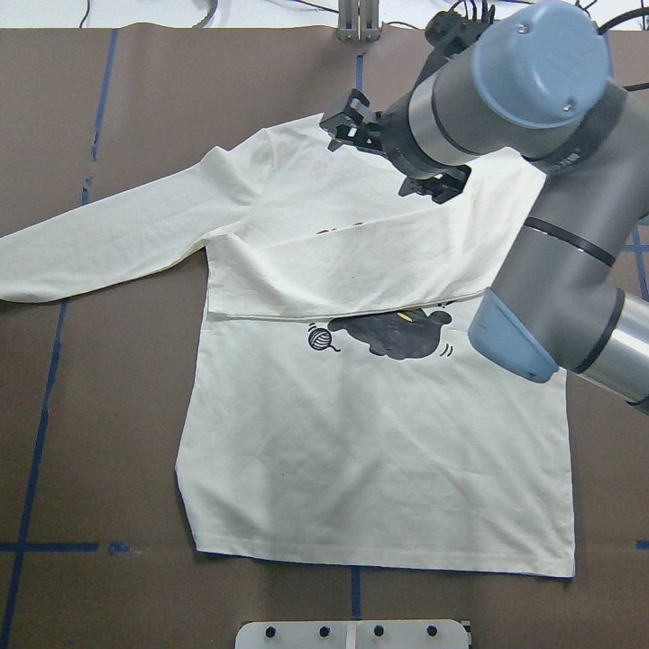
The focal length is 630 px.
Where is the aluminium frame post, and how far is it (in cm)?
(358, 20), 99.0 cm
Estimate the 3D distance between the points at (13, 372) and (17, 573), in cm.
25.1
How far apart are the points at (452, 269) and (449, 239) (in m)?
0.052
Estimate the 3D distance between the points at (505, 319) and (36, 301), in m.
0.680
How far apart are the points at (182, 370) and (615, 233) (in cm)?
58.0
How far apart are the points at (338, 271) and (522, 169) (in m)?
0.316
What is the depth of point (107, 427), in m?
0.800
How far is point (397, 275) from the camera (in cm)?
88.1
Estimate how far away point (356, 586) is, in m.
0.742
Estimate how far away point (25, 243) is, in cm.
89.4
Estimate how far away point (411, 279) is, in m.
0.884
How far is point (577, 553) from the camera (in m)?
0.753
